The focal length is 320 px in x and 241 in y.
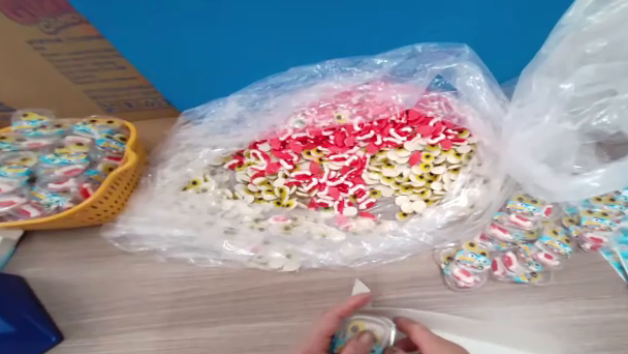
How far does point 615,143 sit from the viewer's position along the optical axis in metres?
0.433

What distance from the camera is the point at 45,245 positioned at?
22.11 inches

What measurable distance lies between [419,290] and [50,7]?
0.675 meters

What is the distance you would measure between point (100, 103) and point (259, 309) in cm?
57.6

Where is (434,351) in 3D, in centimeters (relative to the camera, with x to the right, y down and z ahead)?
(10.0, 20.0, 24.4)

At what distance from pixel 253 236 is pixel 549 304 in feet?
1.299

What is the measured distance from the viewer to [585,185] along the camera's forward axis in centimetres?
35.1

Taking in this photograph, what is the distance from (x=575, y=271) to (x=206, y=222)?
0.504 metres

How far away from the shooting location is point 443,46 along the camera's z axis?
40.5cm

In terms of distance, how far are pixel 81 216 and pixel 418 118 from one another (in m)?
0.482

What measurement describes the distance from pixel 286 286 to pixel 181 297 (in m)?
0.135

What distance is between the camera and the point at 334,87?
0.467 meters

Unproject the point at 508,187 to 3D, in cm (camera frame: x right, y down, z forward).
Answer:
(25.5, 1.6, 37.9)

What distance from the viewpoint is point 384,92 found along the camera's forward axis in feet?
1.526

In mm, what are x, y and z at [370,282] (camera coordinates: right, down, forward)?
(70, 177, 392)

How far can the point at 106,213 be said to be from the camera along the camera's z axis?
525 mm

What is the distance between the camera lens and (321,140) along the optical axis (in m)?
0.517

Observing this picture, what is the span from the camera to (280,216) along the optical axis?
47.8cm
